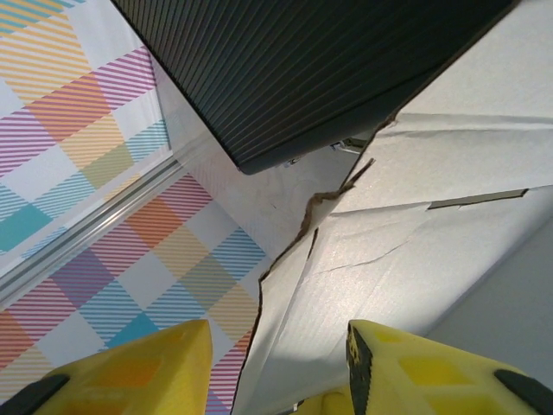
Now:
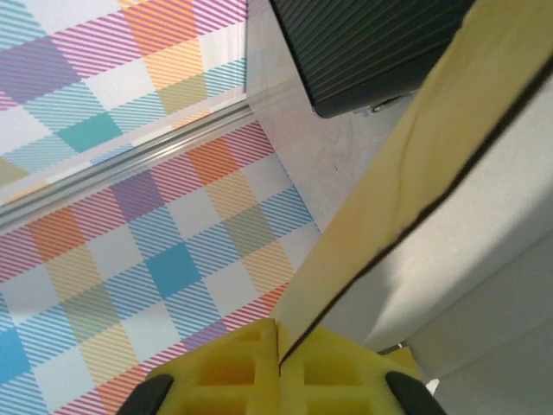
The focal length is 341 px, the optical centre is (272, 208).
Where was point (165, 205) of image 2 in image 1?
[115, 279]
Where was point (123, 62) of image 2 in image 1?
[37, 153]
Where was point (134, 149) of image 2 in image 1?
[68, 231]
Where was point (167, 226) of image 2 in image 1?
[122, 300]
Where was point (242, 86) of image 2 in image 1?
[166, 145]
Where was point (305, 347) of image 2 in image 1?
on the gripper
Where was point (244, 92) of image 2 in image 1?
[169, 149]
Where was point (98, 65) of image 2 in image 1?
[10, 162]
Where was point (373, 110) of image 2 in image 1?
[292, 162]
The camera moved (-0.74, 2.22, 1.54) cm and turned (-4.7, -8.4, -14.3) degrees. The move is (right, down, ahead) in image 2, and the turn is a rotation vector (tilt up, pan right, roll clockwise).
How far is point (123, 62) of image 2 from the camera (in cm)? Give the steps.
Same point in image 1: (37, 153)
Lens distortion: small
Without the rotation = (37, 153) rotated by (4.7, 8.4, 14.3) degrees = (122, 82)
Shift in y = 82 − 62 = 20 px
Pixels from centre = 82 − 208 = -126 px
Depth = (focal length × move down − pixels from centre × move ahead) / shift = (341 × 2.22 − (-126) × 1.54) / 20 = (757.02 − (-194.04)) / 20 = 951.06 / 20 = 47.6 cm
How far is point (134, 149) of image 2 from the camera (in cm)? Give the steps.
Same point in image 1: (68, 231)
Lens distortion: small
Without the rotation = (68, 231) rotated by (4.7, 8.4, 14.3) degrees = (134, 161)
Shift in y = 161 − 149 = 12 px
Pixels from centre = 161 − 208 = -47 px
Depth = (focal length × move down − pixels from centre × move ahead) / shift = (341 × 2.22 − (-47) × 1.54) / 12 = (757.02 − (-72.38)) / 12 = 829.4 / 12 = 69.1 cm
